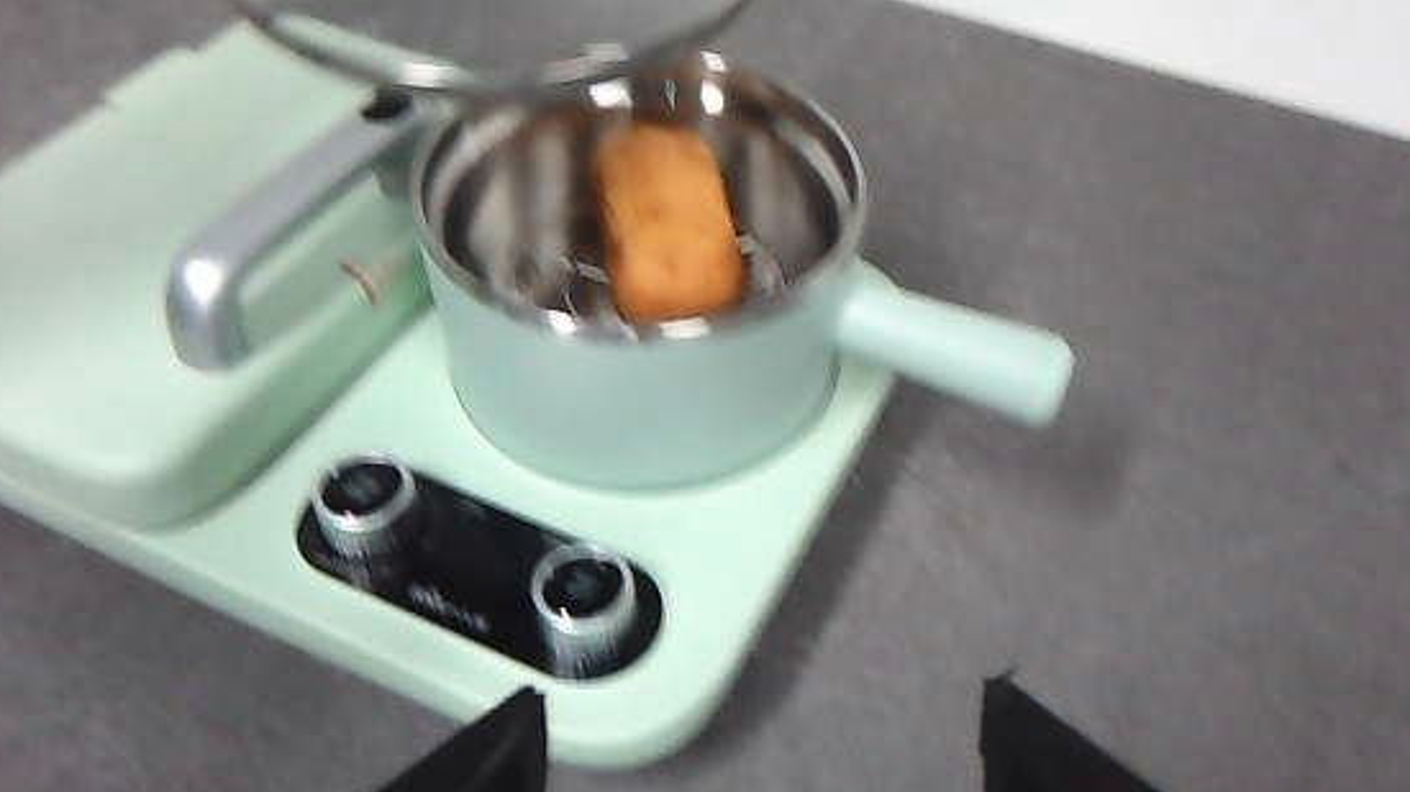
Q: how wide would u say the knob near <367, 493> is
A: Best guess: 3.2 centimeters.
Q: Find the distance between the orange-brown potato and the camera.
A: Depth: 39.2 centimeters.
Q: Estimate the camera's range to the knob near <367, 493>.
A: 38.6 centimeters or so.
